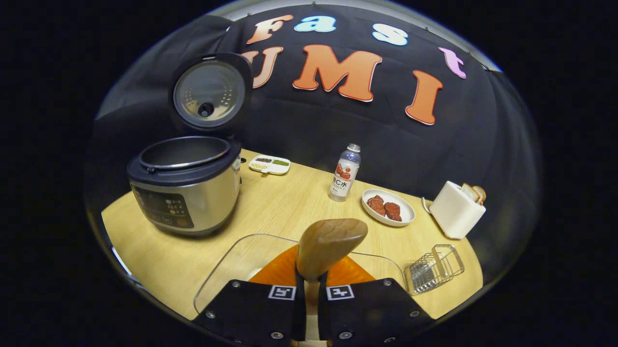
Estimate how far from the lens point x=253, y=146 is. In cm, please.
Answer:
78.7 centimeters
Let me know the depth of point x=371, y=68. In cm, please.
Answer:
47.1 centimeters
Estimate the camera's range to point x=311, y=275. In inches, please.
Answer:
3.4 inches
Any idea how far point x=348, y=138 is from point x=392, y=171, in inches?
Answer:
10.7 inches
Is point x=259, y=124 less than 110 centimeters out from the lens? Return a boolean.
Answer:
True
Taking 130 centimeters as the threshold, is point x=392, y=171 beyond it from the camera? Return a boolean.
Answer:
False
